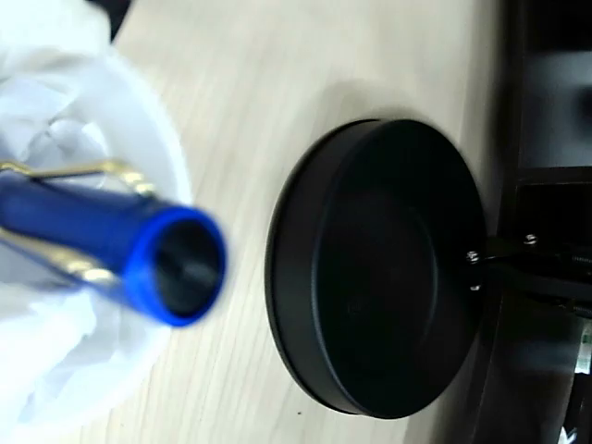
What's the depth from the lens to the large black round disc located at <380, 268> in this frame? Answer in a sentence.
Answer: The large black round disc located at <380, 268> lies at roughly 29.2 cm from the camera.
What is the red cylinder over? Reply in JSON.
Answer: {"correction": "the cylinder is blue, not red", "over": "a white round container with crumpled white material"}
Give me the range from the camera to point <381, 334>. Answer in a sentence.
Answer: Relative to the camera, point <381, 334> sits at a depth of 29.2 cm.
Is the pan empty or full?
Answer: Empty
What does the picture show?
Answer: A round black pan lies on a pale wood-grain surface, beside a blue cylinder with gold-coloured metal parts over a white round container with crumpled white material in it.
